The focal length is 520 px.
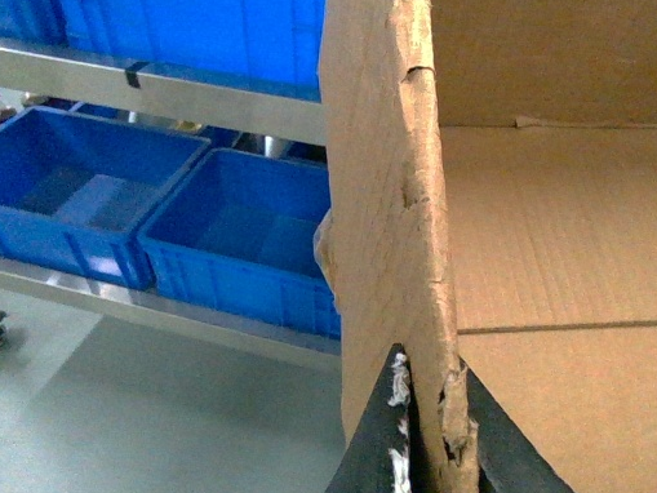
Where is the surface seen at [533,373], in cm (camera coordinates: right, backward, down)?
(10.6, -26.1, 6.6)

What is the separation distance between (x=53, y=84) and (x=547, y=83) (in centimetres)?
67.8

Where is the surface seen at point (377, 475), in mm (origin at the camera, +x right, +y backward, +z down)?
(6, -65, 29)

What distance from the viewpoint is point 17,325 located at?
1.44 meters

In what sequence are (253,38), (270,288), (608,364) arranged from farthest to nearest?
(270,288)
(253,38)
(608,364)

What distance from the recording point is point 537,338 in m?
0.27

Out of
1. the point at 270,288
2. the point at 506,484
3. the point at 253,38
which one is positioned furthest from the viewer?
the point at 270,288

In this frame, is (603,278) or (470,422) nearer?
(470,422)

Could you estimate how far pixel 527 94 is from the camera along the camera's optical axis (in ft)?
1.07

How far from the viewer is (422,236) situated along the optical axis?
7.9cm

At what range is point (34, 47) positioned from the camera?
0.70 metres

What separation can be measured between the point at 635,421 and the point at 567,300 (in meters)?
0.07

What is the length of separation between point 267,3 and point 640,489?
57.7 cm

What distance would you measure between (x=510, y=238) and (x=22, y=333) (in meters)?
1.45

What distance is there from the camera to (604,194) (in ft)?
1.06

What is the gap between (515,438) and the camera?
0.07m

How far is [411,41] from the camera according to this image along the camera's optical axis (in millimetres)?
94

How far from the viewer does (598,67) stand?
305 mm

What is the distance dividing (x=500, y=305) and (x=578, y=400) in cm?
6.2

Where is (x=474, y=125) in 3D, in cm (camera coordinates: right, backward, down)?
(10.0, -35.1, -8.3)

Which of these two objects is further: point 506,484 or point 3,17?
point 3,17

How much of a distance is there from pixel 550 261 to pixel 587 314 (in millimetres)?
37

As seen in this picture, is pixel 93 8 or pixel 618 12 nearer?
pixel 618 12
